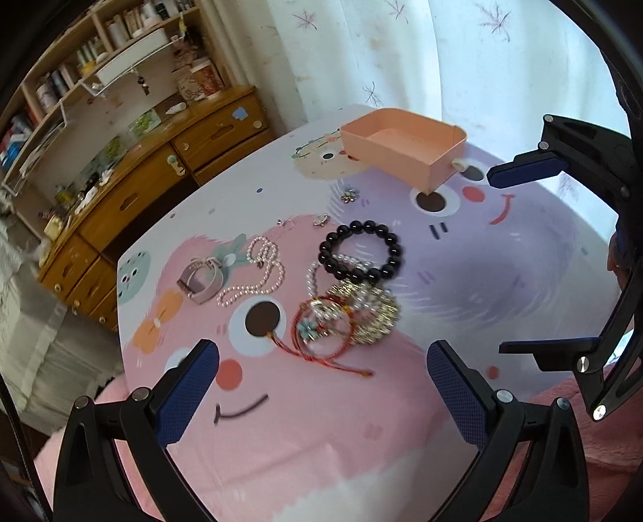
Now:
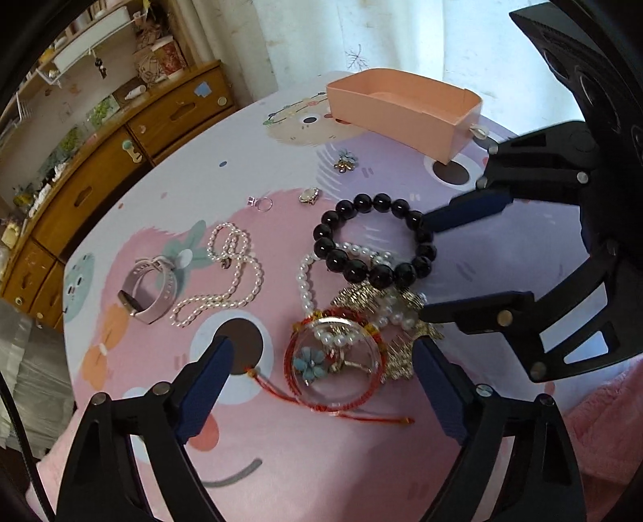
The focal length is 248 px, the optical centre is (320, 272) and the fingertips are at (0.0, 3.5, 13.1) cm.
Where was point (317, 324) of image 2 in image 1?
[314, 305]
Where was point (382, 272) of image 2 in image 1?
[358, 274]
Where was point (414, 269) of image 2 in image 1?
[380, 273]
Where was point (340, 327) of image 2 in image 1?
[329, 307]
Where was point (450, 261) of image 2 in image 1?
[414, 269]
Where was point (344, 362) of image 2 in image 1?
[329, 330]
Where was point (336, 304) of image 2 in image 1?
[329, 293]
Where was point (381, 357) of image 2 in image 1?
[351, 327]
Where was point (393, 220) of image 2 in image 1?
[376, 239]
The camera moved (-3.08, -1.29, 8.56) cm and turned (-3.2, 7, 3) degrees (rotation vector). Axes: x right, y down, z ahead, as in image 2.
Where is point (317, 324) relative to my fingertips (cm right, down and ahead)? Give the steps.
Same point in image 1: (314, 305)
Lens distortion: small
Corrected for the turn = (314, 305) rotated by (3.2, -7, -3) degrees = (285, 292)
Shift in x = 285 - 317 = -32 px
Pixels from centre = 285 - 320 = -35 px
Depth = (focal length * move right - pixels from centre * move ahead) / shift = (248 * (-3.08) - (-35) * 8.56) / (-32) = (-763.84 - (-299.6)) / (-32) = -464.24 / (-32) = 14.5 cm
Right of the camera = (x - centre x) * depth / focal length = (317 - 320) * 14.5 / 248 = -0.2 cm
Down from the camera = (y - centre y) * depth / focal length = (324 - 272) * 14.5 / 248 = 3.0 cm
Offset = (right, down, depth) - fingertips = (-0.2, 3.0, 14.5) - (0.0, 3.5, 13.1) = (-0.2, -0.5, 1.4) cm
Would the fingertips close on that exact spot? maybe
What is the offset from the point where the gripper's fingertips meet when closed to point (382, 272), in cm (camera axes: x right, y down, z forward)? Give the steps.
Same point in image 1: (358, 274)
Lens distortion: small
Corrected for the turn = (358, 274) rotated by (3.2, -7, -3) degrees = (327, 259)
Shift in x = 327 - 382 = -55 px
Pixels from centre = 327 - 320 = 7 px
Depth = (focal length * move right - pixels from centre * move ahead) / shift = (248 * (-3.08) - 7 * 8.56) / (-55) = (-763.84 - 59.92) / (-55) = -823.76 / (-55) = 15.0 cm
Right of the camera = (x - centre x) * depth / focal length = (382 - 320) * 15.0 / 248 = 3.8 cm
Down from the camera = (y - centre y) * depth / focal length = (272 - 272) * 15.0 / 248 = 0.0 cm
Offset = (right, down, depth) - fingertips = (3.8, 0.0, 15.0) - (0.0, 3.5, 13.1) = (3.8, -3.5, 1.9) cm
Would the fingertips close on that exact spot? no
